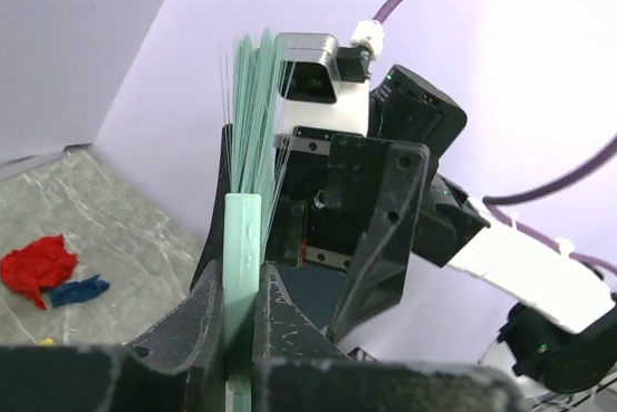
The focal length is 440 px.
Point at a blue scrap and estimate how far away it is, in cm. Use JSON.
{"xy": [77, 290], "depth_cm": 61.6}
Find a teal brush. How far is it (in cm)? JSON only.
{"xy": [258, 170], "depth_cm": 13.2}
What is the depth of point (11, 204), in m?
0.674
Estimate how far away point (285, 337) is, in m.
0.082
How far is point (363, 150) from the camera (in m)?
0.273
